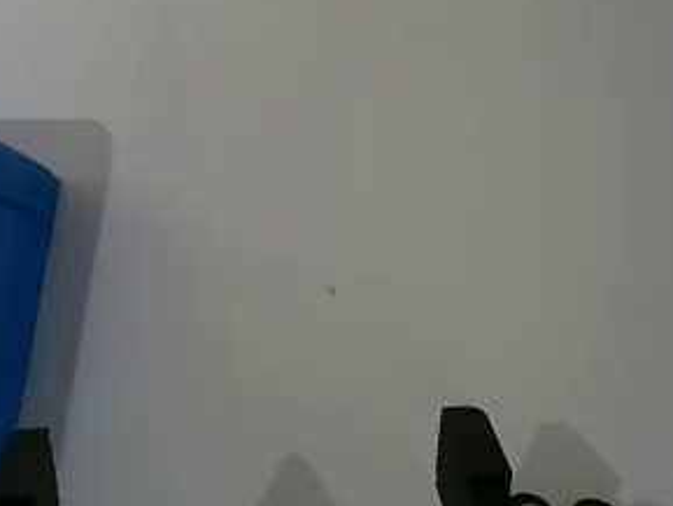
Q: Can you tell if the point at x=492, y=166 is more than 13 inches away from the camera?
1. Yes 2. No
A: 2
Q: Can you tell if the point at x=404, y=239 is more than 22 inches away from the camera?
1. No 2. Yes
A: 1
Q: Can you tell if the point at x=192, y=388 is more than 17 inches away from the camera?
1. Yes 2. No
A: 2
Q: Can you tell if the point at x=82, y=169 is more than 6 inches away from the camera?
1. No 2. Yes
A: 2
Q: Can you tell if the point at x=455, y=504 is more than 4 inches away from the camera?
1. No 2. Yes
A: 2
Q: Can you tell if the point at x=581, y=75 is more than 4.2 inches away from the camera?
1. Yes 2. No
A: 1
